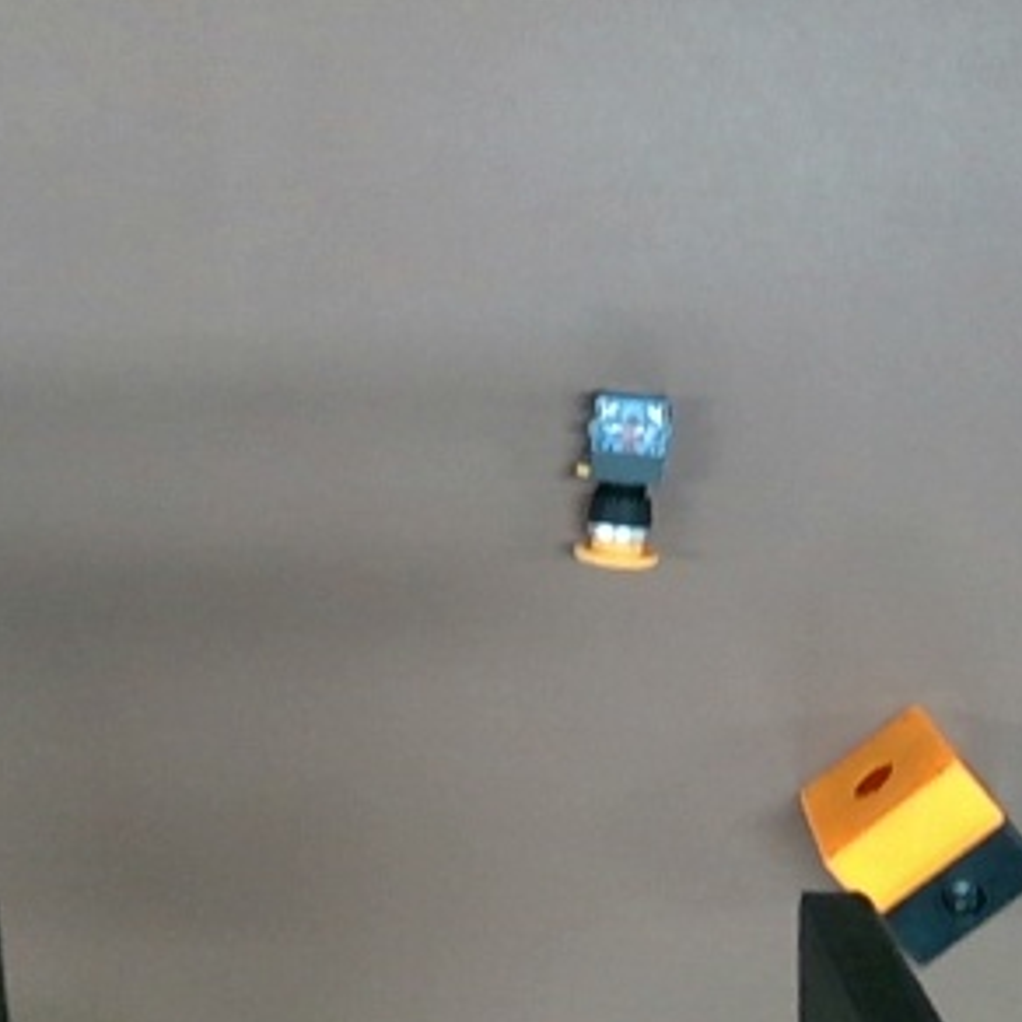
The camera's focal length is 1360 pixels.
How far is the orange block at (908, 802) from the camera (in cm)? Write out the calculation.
True span ≈ 7.1 cm
Edges: (828, 863), (962, 763)
Span in pixels = √((962 - 828)² + (863 - 763)²) = 167 px
Depth = focal length · true span / span in pixels = 1360 · 7.1 / 167 = 57.8 cm
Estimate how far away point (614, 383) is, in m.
0.625
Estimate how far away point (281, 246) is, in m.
0.626
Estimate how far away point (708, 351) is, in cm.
62.0
